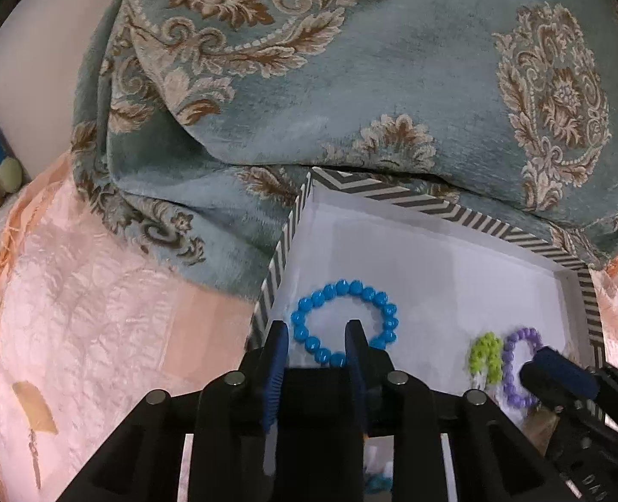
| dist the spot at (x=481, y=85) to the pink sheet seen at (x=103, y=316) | 337 millimetres. |
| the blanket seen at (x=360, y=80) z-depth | 159 millimetres. |
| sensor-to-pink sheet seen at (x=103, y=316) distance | 150 millimetres. |
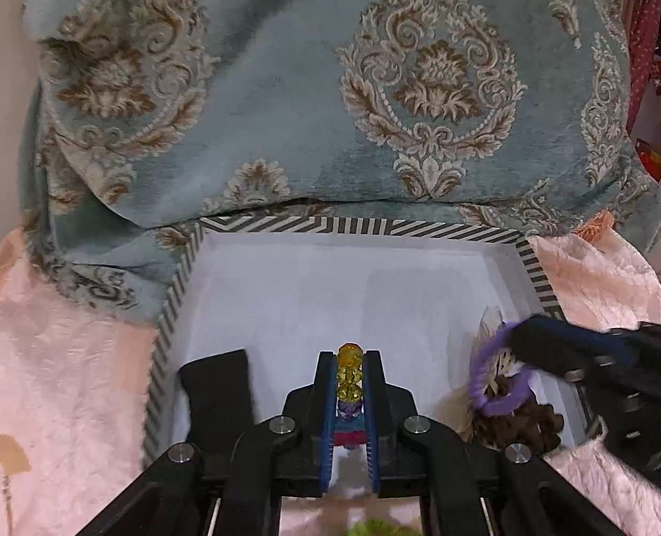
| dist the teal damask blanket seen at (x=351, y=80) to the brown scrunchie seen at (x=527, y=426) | 320 millimetres. |
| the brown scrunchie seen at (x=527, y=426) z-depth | 185 millimetres. |
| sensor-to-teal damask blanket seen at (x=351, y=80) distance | 261 millimetres. |
